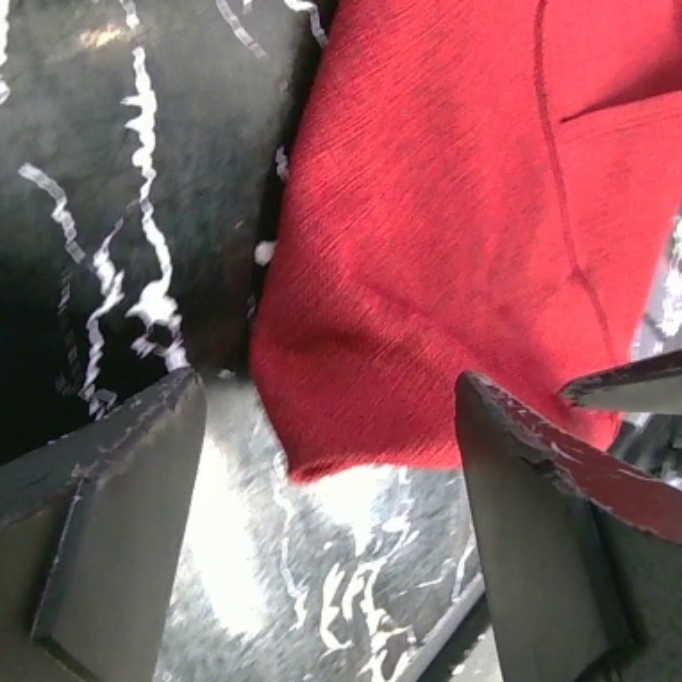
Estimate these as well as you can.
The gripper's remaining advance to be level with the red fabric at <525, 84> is 0.110 meters.
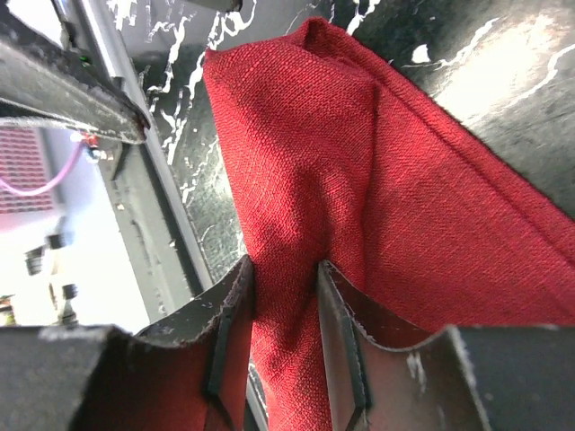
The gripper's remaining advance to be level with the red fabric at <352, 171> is 0.015 meters.
